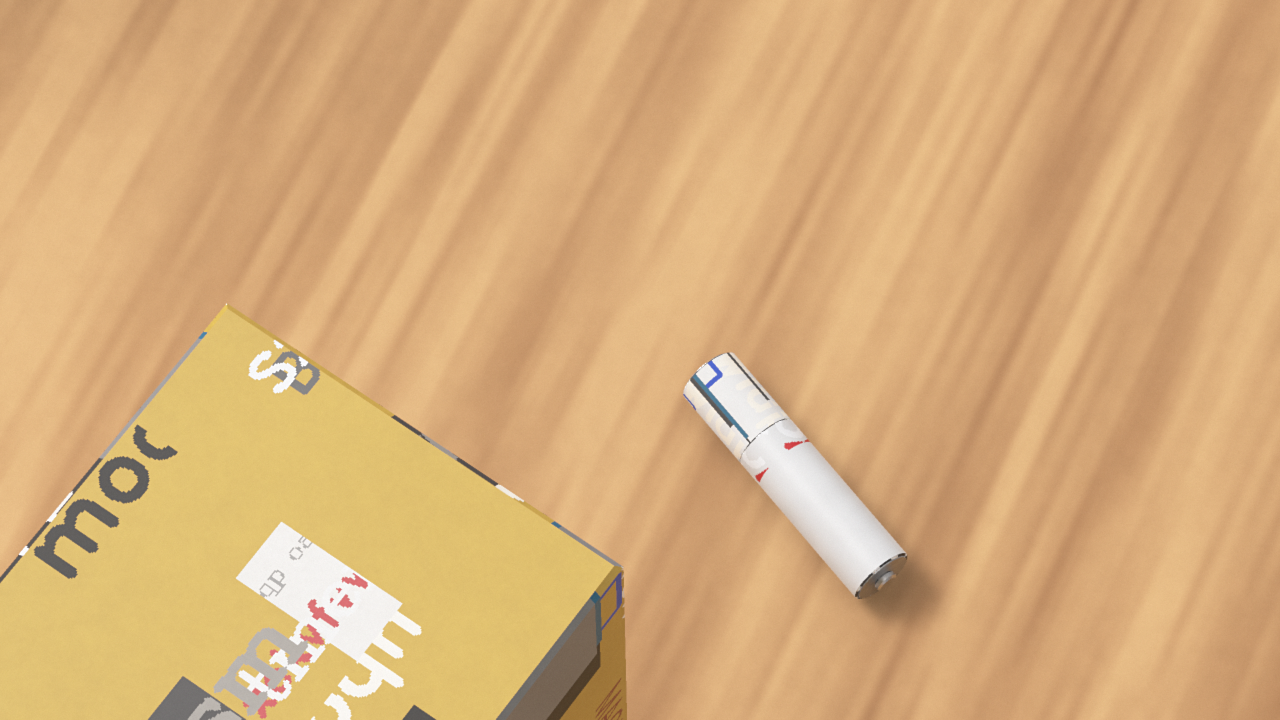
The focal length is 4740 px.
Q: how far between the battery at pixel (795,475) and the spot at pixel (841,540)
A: ~1.3 centimeters.
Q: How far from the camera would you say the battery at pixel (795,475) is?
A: ~73.7 centimeters.
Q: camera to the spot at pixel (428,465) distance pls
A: ~57.1 centimeters.
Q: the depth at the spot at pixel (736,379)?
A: ~74.4 centimeters.
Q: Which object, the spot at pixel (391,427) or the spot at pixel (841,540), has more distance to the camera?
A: The spot at pixel (841,540).
